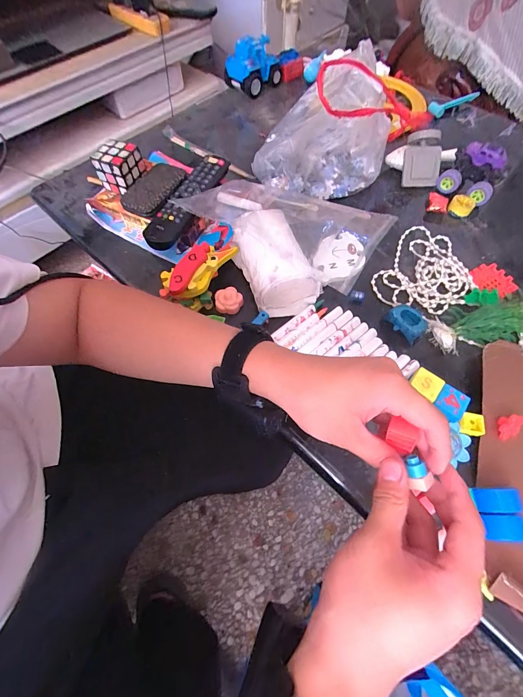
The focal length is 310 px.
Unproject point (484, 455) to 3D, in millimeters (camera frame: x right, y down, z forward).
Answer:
(234, 113, 324)

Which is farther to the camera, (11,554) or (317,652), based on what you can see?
(11,554)

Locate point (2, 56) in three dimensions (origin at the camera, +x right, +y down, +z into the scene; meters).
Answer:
(-0.503, -0.567, 0.599)

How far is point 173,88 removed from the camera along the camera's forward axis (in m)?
0.84

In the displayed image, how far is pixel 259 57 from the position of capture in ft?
1.98

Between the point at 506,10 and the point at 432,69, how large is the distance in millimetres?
218

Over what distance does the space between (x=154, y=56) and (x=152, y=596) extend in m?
1.15

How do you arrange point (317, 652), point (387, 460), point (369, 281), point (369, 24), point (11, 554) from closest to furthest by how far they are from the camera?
1. point (317, 652)
2. point (387, 460)
3. point (11, 554)
4. point (369, 281)
5. point (369, 24)

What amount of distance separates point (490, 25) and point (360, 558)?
1.22 meters

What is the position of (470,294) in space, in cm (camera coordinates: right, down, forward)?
(27.2, -7.1, 40.1)

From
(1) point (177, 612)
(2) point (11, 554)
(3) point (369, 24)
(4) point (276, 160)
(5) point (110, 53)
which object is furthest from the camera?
(3) point (369, 24)

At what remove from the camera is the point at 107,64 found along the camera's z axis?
0.69m

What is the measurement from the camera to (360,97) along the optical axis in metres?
0.44

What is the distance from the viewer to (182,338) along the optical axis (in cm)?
28.3

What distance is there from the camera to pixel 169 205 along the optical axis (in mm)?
426

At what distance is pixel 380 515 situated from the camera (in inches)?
8.11

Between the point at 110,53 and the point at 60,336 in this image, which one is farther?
the point at 110,53

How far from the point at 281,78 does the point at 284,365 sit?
72.1 centimetres

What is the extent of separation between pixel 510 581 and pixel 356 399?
219 mm

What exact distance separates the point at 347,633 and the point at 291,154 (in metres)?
0.55

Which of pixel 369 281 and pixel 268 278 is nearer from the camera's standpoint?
pixel 268 278

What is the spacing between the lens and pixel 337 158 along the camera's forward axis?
19.85 inches

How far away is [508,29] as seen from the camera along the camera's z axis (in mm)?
760
